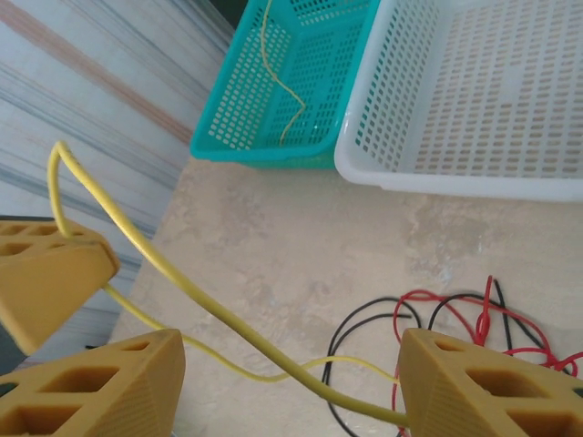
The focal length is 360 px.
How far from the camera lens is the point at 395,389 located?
0.36 m

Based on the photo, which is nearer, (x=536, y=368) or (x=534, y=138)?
(x=536, y=368)

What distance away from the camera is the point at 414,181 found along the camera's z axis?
0.31 meters

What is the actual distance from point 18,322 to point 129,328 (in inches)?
22.74

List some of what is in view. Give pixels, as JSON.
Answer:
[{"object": "yellow wire", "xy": [275, 78]}, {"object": "yellow cable", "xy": [229, 314]}]

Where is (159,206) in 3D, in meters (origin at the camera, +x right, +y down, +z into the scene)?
(-0.281, -0.022, 0.776)

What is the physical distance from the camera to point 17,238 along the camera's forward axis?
5.34 inches

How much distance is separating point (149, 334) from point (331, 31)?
64.3cm

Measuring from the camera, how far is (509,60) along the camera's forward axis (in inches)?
16.08

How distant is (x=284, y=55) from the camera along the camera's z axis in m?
0.65

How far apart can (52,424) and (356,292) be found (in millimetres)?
380

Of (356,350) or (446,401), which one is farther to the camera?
(356,350)

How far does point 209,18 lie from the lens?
77.7 cm

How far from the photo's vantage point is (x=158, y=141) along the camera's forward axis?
75.5cm

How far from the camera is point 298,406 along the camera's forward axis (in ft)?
1.33

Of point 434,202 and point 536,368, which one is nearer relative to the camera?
point 536,368

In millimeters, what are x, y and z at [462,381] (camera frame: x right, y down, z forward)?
(32, 30, 65)

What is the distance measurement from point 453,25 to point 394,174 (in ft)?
0.94
